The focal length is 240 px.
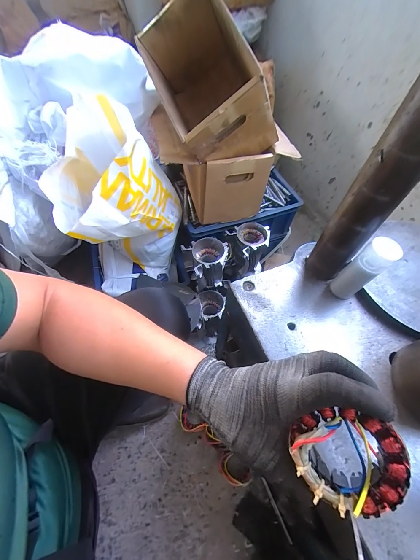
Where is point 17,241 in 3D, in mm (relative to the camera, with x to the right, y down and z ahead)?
(-372, -74, 467)

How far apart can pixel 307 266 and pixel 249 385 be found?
31.1 centimetres

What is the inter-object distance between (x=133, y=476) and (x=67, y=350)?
21.64 inches

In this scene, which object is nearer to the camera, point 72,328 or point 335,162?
point 72,328

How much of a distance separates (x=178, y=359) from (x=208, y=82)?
0.807 metres

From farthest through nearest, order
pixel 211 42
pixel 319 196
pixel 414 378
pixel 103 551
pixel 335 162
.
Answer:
pixel 319 196
pixel 335 162
pixel 211 42
pixel 103 551
pixel 414 378

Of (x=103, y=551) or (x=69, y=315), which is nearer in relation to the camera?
(x=69, y=315)

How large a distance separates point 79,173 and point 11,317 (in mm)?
439

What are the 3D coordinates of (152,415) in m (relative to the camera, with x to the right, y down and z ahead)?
(-0.162, 0.382, 0.682)

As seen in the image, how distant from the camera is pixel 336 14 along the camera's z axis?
848mm

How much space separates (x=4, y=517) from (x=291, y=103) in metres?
1.498

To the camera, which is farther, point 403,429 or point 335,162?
point 335,162

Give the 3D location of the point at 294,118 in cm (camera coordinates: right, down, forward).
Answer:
(40.5, -77.8, 116.0)

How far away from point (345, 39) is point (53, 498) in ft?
4.576

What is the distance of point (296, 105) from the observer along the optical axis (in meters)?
1.112

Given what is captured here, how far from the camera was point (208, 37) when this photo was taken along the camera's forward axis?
627 millimetres

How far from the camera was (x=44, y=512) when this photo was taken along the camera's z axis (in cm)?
27.3

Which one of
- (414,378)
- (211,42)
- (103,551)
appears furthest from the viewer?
(211,42)

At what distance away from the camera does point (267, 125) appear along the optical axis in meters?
0.547

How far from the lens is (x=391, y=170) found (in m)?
0.281

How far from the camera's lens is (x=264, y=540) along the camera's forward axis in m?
0.573

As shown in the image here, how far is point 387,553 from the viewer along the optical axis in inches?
10.51

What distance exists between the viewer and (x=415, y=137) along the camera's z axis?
249 millimetres
